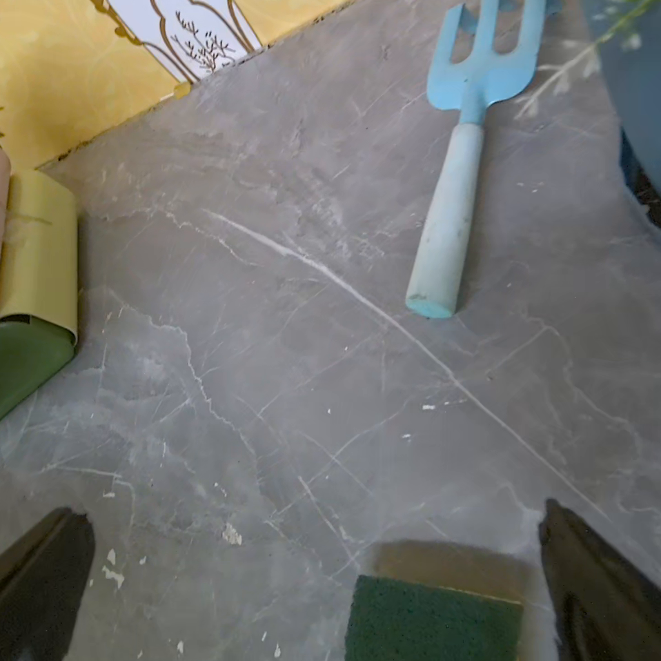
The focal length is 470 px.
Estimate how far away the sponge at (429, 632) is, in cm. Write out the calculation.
Physical span ≈ 6.6 cm
Opposite edges: (348, 626), (518, 640)
Apparent span = √((518 − 348)² + (640 − 626)²) = 171 px
Distance from the camera = focal length × physical span / apparent span = 470 × 6.6 / 171 = 18.1 cm
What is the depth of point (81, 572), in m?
0.097
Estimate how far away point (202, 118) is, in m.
0.489
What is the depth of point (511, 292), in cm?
23.7
